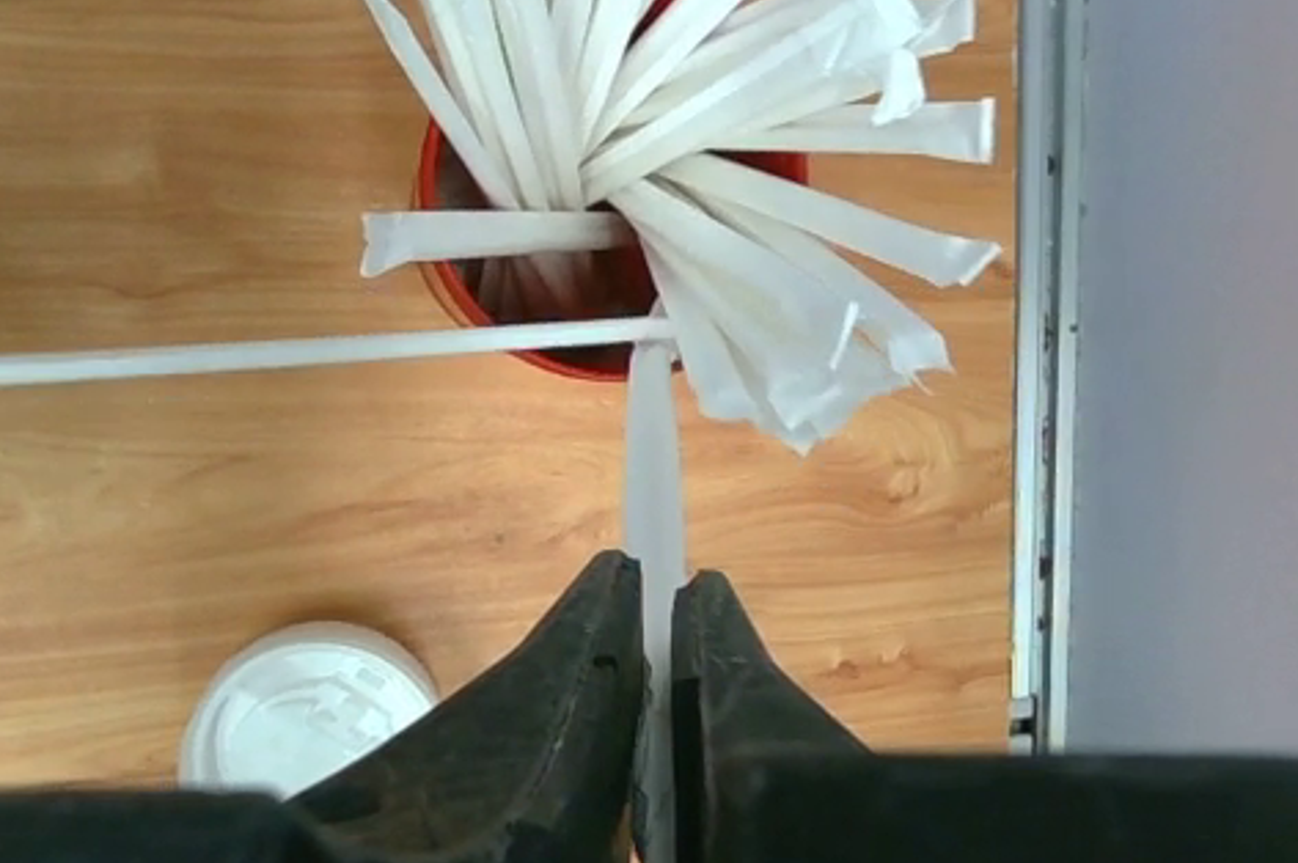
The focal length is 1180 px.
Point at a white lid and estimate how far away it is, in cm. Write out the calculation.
Pixel: (323, 688)
Opposite edges: (180, 776), (397, 646)
Apparent span = √((397 − 180)² + (776 − 646)²) = 253 px
Real span ≈ 8.8 cm
Depth = focal length × real span ÷ apparent span = 1180 × 8.8 ÷ 253 = 41.0 cm
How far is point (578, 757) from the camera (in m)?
0.09
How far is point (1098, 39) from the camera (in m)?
0.54
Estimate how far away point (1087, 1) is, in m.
0.54
